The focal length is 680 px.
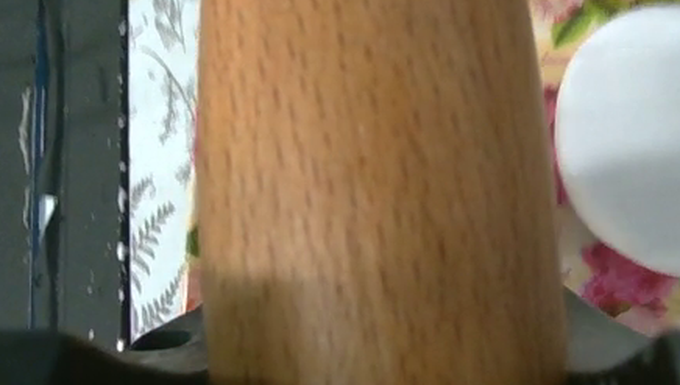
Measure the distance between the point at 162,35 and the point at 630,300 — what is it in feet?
0.811

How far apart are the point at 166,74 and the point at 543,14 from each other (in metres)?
0.187

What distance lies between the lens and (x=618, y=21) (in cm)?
20.3

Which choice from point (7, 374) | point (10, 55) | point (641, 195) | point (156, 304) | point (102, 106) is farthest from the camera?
point (10, 55)

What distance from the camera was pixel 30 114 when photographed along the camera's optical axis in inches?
14.86

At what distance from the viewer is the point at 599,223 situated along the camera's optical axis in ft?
0.666

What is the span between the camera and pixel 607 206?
202 mm

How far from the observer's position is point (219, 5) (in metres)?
0.061

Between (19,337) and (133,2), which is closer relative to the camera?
(19,337)

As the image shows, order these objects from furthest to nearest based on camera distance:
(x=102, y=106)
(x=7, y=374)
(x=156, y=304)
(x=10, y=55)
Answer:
1. (x=10, y=55)
2. (x=102, y=106)
3. (x=156, y=304)
4. (x=7, y=374)

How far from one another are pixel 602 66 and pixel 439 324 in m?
0.179

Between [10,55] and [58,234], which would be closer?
[58,234]

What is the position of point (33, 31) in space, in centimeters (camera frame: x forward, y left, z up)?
(38.2, 16.9, 9.0)

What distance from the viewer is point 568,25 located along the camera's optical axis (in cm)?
22.9

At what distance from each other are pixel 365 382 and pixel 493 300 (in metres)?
0.012

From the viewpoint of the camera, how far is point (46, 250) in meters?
0.365

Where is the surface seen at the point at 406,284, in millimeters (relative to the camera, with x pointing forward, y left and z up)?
(52, -5, -7)

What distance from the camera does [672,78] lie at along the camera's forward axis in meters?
0.194

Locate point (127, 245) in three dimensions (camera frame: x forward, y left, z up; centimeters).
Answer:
(34.1, 10.2, -2.5)

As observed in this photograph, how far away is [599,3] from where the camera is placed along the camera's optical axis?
0.223 meters

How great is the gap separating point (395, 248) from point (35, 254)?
13.99 inches

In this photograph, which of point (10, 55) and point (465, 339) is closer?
point (465, 339)

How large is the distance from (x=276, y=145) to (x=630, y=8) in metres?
0.201
